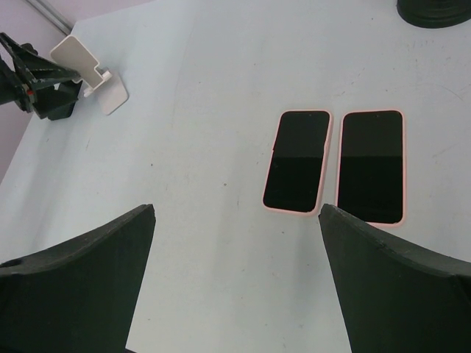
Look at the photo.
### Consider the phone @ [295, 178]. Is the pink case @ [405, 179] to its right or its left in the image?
Right

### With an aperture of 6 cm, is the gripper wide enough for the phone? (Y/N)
N

